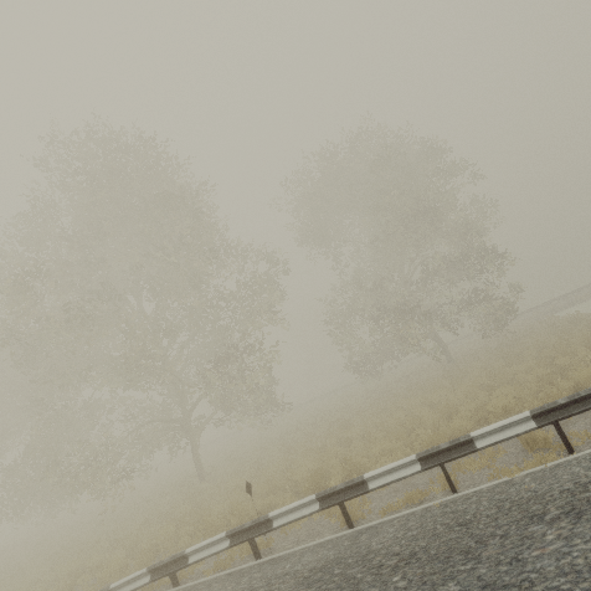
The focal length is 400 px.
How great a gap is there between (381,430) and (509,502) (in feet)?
30.0

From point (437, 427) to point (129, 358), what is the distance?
43.9ft

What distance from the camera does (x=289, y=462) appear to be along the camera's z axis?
54.6 feet

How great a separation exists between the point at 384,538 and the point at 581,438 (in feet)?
12.9

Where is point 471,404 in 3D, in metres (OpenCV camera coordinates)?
(5.09, 3.13, 11.54)

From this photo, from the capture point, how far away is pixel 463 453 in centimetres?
674

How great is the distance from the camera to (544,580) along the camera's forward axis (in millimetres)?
3783

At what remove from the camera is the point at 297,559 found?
6792mm

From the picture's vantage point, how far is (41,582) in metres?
12.9

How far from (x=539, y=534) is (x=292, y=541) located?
17.0 feet

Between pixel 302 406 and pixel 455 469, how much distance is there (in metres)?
34.3

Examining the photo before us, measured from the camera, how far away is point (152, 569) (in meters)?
8.27

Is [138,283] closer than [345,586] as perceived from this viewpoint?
No

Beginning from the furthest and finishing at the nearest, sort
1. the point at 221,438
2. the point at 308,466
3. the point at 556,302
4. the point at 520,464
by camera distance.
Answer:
the point at 221,438
the point at 556,302
the point at 308,466
the point at 520,464

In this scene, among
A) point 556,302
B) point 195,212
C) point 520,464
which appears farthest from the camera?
point 556,302

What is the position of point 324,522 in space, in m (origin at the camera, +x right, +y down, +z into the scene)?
(0.62, 4.77, 8.51)

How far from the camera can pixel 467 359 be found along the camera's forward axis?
22.5 metres

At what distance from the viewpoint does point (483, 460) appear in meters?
8.07

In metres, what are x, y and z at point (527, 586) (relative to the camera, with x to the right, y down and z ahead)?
(2.19, 2.74, 3.80)

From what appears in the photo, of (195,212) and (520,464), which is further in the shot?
(195,212)

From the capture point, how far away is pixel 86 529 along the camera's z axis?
2119cm

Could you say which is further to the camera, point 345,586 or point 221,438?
point 221,438

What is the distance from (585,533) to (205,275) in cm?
1680
